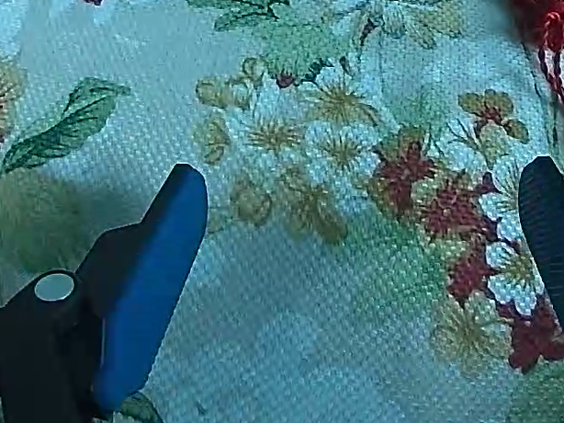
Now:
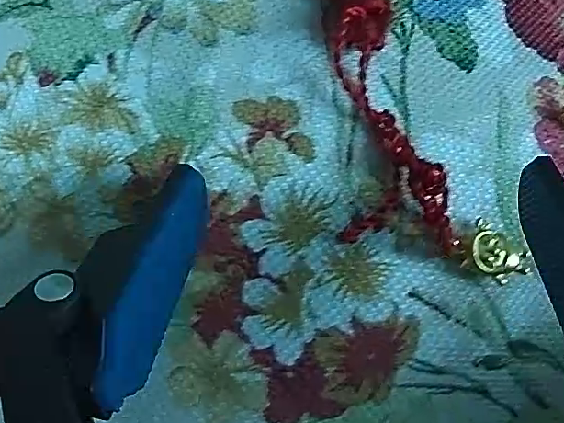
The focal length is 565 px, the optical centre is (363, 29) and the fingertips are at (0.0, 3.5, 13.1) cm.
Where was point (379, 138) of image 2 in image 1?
out of view
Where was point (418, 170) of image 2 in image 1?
out of view
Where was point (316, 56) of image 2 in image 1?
[516, 55]
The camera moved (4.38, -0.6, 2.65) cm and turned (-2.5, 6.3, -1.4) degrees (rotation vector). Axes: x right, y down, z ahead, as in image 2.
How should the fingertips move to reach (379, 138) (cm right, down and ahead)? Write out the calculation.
Same point in image 1: out of view, so can't triangulate
Estimated depth ≈ 15.0 cm
Right of the camera = (x - centre x) × depth / focal length = (379 - 363) × 15.0 / 565 = 0.4 cm
Down from the camera = (y - centre y) × depth / focal length = (138 - 29) × 15.0 / 565 = 2.9 cm
From the fingertips = (right, down, depth) - fingertips = (0.4, 2.9, 15.0) - (0.0, 3.5, 13.1) = (0.4, -0.6, 1.9) cm
Is that point where the fingertips would close? no
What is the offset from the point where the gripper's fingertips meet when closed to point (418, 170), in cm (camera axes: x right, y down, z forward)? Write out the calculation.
Same point in image 1: out of view, so can't triangulate
Estimated depth ≈ 13.9 cm
Right of the camera = (x - centre x) × depth / focal length = (418 - 363) × 13.9 / 565 = 1.4 cm
Down from the camera = (y - centre y) × depth / focal length = (170 - 29) × 13.9 / 565 = 3.5 cm
From the fingertips = (right, down, depth) - fingertips = (1.4, 3.5, 13.9) - (0.0, 3.5, 13.1) = (1.4, 0.0, 0.8) cm
Is that point where the fingertips would close? maybe
